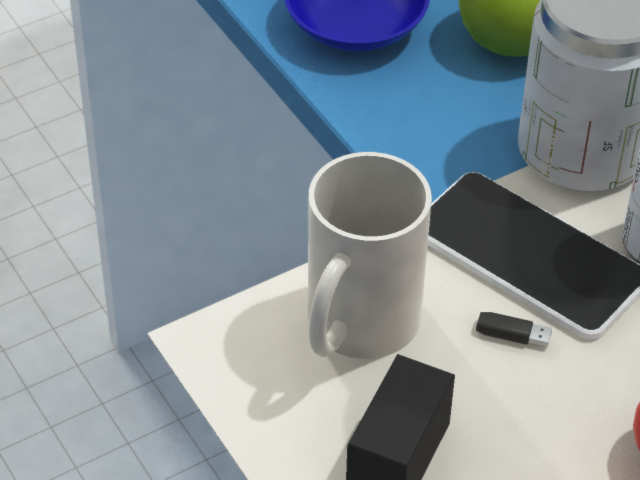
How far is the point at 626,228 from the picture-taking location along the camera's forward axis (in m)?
1.100

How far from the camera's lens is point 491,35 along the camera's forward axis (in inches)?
47.21

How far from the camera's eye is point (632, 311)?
3.537 feet

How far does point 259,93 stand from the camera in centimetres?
174.5

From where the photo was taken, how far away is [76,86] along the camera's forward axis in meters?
2.181

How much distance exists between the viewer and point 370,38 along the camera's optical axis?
48.85 inches

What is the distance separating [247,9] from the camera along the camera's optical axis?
49.87 inches

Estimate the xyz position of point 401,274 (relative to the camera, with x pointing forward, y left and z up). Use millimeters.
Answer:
(1002, -46, -20)

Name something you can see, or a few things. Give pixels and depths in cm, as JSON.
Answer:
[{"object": "phone", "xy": [533, 255], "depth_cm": 109.7}, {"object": "box", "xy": [402, 423], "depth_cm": 96.0}]

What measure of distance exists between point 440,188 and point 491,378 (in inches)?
6.24

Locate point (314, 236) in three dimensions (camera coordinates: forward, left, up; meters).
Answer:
(1.000, 0.003, 0.002)

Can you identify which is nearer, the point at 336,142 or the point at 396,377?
the point at 396,377

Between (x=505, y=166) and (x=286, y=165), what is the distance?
2.292 feet

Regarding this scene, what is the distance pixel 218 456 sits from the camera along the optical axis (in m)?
1.808

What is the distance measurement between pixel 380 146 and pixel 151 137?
1.864 feet

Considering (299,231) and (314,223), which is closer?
(314,223)

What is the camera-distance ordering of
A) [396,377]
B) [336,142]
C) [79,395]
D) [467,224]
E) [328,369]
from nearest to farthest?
[396,377]
[328,369]
[467,224]
[336,142]
[79,395]

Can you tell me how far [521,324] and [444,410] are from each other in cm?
9.7
